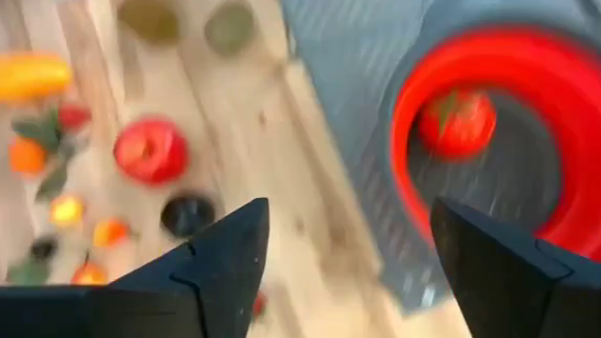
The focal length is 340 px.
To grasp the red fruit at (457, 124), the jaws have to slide right.
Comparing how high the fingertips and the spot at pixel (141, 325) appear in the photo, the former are higher.
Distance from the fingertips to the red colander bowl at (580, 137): 9.8 inches.
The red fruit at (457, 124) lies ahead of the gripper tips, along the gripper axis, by 6.1 inches.
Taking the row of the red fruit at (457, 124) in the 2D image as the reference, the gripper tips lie below it.
